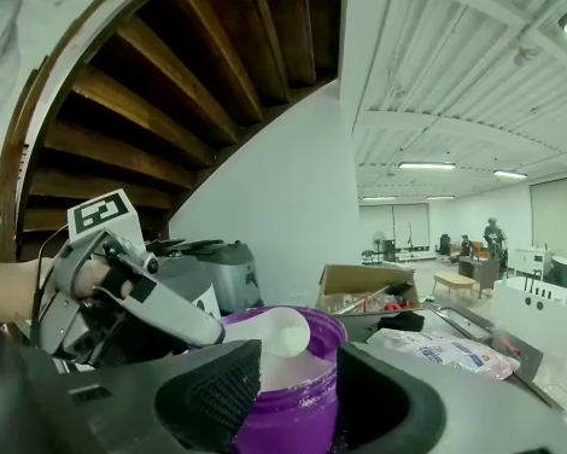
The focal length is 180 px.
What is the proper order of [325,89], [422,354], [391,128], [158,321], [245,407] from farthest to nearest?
[391,128]
[325,89]
[422,354]
[158,321]
[245,407]

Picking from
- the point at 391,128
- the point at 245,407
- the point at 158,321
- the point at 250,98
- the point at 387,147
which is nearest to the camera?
the point at 245,407

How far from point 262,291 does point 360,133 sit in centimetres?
259.2

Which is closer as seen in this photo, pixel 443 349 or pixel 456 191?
pixel 443 349

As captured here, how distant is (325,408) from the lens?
0.331 feet

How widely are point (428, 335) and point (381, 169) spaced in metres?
4.141

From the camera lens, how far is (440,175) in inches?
133.93

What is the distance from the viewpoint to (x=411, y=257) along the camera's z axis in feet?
12.972

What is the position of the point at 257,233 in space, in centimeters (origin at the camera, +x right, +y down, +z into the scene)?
(-21.9, 5.3, 153.5)

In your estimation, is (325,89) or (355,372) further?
(325,89)

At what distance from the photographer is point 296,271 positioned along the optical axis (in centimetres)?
150.7

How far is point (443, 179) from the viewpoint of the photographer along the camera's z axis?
3.482m

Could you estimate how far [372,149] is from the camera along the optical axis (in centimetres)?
301.9

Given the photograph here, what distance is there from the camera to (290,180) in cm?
149.9

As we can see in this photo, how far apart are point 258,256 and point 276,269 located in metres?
0.192

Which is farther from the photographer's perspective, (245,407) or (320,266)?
(320,266)

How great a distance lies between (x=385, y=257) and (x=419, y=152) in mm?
2448

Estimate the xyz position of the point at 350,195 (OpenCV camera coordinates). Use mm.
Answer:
(555, -277, 1474)

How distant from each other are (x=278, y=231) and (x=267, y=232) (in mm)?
92

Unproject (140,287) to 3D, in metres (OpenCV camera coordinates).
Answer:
(-0.106, 0.041, 0.112)

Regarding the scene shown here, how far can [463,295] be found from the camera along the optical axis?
2.452 metres

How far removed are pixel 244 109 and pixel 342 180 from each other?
37.31 inches

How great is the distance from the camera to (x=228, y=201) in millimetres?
1559
